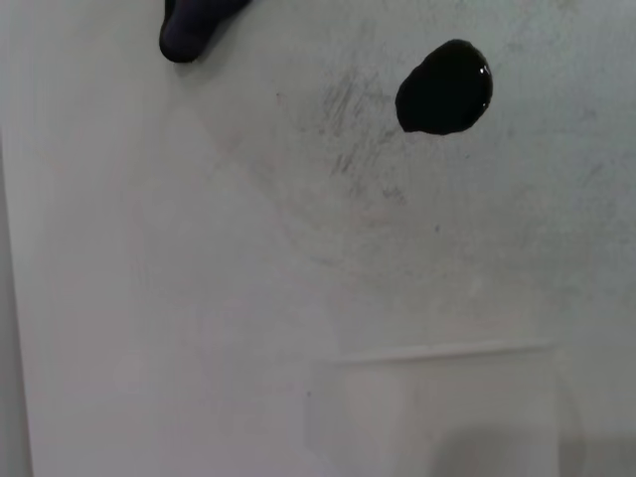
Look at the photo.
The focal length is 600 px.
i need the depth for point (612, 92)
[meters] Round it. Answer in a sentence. In this image, the depth of point (612, 92) is roughly 0.22 m.
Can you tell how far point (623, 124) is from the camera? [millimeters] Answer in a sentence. Looking through the camera, point (623, 124) is about 217 mm away.
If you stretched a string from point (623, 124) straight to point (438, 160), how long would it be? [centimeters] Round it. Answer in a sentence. The distance separating point (623, 124) and point (438, 160) is roughly 7 cm.
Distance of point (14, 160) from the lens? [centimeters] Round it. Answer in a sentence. Point (14, 160) lies at roughly 46 cm from the camera.
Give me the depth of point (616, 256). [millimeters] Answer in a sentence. The camera sees point (616, 256) at a depth of 214 mm.
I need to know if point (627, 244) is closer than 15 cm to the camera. No.
